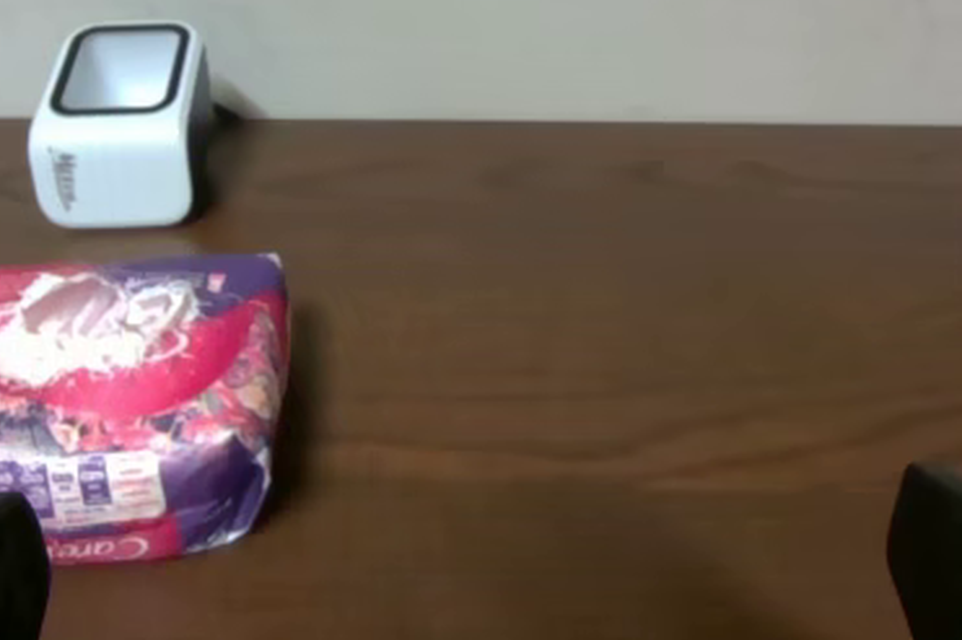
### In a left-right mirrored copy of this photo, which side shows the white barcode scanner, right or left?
Right.

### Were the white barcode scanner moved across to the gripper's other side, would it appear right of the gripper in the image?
Yes.

